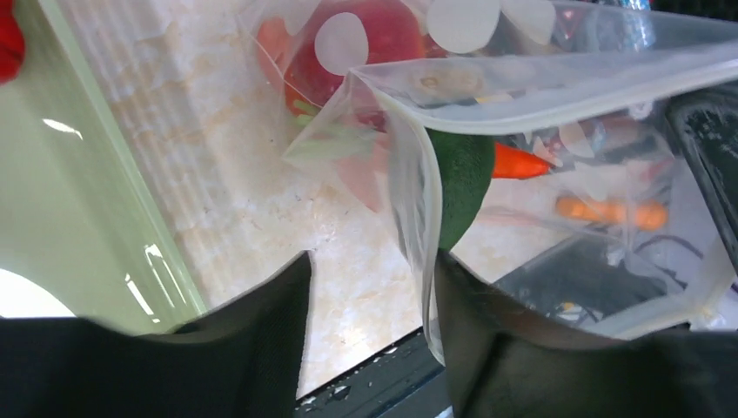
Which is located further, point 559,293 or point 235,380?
point 559,293

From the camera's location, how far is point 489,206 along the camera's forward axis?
0.424 meters

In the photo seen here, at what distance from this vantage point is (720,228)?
0.137 meters

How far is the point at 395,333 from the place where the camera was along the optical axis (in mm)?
385

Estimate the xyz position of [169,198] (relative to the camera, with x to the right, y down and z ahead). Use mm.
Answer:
(-140, -7, 254)

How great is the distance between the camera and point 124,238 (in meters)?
0.243

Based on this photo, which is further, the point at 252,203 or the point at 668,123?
the point at 252,203

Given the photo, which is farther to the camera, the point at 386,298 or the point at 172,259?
the point at 386,298

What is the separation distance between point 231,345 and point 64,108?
234 millimetres

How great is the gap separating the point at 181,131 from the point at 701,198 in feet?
0.930

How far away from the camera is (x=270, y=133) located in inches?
11.09

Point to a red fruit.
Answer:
(365,44)

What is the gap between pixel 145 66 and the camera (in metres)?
0.233

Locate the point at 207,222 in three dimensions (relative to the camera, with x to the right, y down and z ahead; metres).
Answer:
(-0.121, 0.010, 0.270)

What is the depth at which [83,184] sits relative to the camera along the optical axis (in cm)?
22.6

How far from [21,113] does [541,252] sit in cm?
51.6

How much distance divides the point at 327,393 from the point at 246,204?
0.197m

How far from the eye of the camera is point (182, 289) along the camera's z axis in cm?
26.7
